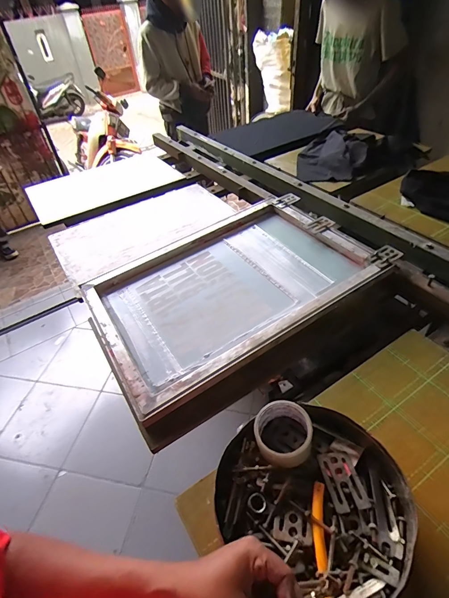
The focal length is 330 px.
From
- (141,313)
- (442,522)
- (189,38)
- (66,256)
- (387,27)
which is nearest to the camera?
(442,522)

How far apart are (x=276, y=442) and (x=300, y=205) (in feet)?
2.77

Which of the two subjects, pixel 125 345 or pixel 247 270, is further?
pixel 247 270

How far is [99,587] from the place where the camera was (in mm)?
320

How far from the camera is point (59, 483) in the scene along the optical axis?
56.34 inches

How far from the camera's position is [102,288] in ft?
2.89

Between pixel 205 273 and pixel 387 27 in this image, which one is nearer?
pixel 205 273

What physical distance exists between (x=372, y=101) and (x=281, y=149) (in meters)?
0.66

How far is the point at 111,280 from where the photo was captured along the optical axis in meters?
0.90

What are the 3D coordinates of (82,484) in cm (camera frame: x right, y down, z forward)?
(-60.8, 79.7, 142.0)

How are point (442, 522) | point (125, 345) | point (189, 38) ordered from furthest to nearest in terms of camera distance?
point (189, 38) > point (125, 345) > point (442, 522)

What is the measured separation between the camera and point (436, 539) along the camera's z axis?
463 mm

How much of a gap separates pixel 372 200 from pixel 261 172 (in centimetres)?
47.4

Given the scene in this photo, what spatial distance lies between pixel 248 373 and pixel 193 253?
43.9 cm

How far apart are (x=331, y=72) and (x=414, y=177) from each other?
1.00 meters

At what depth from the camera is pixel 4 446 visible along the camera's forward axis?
1524 mm

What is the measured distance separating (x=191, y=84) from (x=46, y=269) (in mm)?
1621

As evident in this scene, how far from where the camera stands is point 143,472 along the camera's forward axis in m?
1.42

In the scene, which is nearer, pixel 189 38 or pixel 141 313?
pixel 141 313

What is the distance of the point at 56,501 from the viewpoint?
1395mm

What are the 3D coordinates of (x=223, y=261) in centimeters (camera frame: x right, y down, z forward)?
(-0.2, -10.4, 92.1)

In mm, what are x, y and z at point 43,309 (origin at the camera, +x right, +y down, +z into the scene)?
(-1185, 66, 2170)

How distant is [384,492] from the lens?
0.48m
